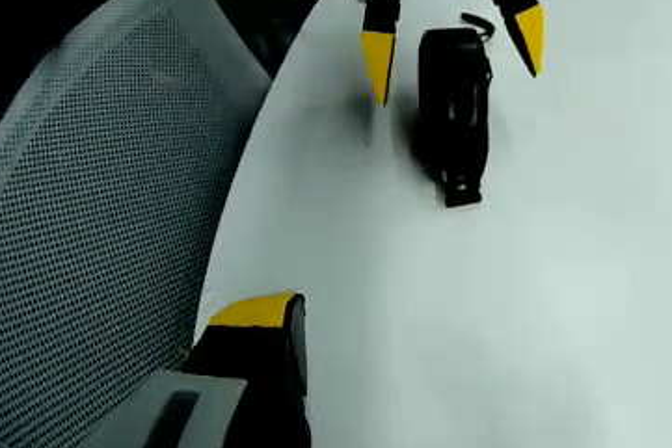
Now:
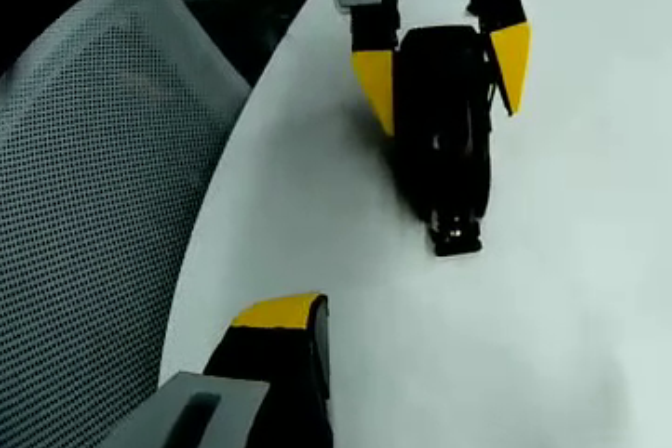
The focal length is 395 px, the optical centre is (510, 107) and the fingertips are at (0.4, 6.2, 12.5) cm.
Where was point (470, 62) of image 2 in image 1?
[475, 54]
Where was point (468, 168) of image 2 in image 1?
[472, 136]
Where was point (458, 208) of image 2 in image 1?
[462, 170]
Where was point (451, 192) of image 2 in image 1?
[457, 157]
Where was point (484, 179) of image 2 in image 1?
[484, 148]
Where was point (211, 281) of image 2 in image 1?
[241, 251]
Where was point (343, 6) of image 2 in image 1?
out of view
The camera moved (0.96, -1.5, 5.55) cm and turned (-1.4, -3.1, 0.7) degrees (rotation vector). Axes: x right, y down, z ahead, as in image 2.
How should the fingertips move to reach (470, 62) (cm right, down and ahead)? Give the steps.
Match in image 1: (475, 54)
Lens distortion: small
With the camera's turn undone = (475, 54) rotated by (1.4, 3.1, -0.7) degrees = (496, 45)
Parallax in x = 496 - 470 = 26 px
Pixels from centre = 496 - 510 = -14 px
Depth = (focal length × move right - pixels from centre × move ahead) / parallax = (395 × 0.96 - (-14) × 5.55) / 26 = (379.2 - (-77.7)) / 26 = 456.9 / 26 = 17.6 cm
Right of the camera = (x - centre x) × depth / focal length = (470 - 510) × 17.6 / 395 = -1.8 cm
Down from the camera = (y - centre y) × depth / focal length = (62 - 107) × 17.6 / 395 = -2.0 cm
Offset = (right, down, depth) - fingertips = (-1.8, -2.0, 17.6) - (0.4, 6.2, 12.5) = (-2.2, -8.2, 5.1) cm
Would the fingertips close on that exact spot? no
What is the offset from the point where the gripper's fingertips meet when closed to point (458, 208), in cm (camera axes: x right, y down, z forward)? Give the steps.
Match in image 1: (462, 170)
Lens distortion: small
With the camera's turn undone = (462, 170) rotated by (1.4, 3.1, -0.7) degrees = (484, 160)
Parallax in y = 160 - 208 = -48 px
Pixels from centre = 160 - 107 = 53 px
Depth = (focal length × move down - pixels from centre × move ahead) / parallax = (395 × (-1.5) - 53 × 5.55) / (-48) = (-592.5 - 294.15) / (-48) = -886.65 / (-48) = 18.5 cm
Right of the camera ≈ -2.5 cm
Down from the camera ≈ 4.9 cm
Offset = (right, down, depth) - fingertips = (-2.5, 4.9, 18.5) - (0.4, 6.2, 12.5) = (-2.9, -1.3, 6.0) cm
Would the fingertips close on that exact spot? no
